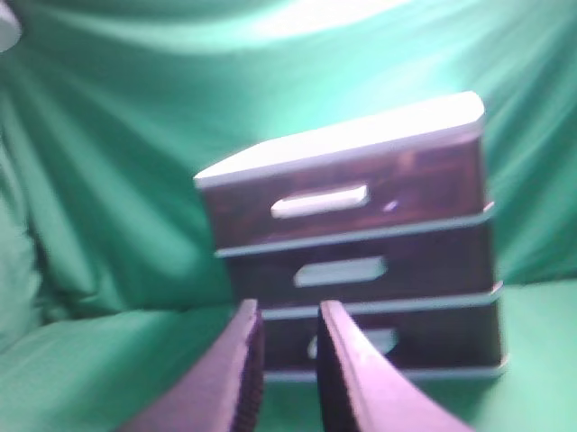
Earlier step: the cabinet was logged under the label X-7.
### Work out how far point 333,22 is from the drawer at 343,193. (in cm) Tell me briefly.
Looks like 30.9 cm.

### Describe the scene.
A dark cabinet with a pale top and light-coloured handles stands on a green surface, with green fabric hanging behind it. Two dark gripper fingers reach in from the bottom of the view. The picture is rather blurry.

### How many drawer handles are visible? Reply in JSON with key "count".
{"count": 3}

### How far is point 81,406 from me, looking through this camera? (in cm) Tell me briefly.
Estimated at 64.2 cm.

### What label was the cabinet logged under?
X-7

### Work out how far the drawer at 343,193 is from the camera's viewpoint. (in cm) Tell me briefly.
That's 46.8 cm.

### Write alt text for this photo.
A robot gripper faces a small dark cabinet against a green backdrop.

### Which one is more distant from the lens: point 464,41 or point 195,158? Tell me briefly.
That's point 195,158.

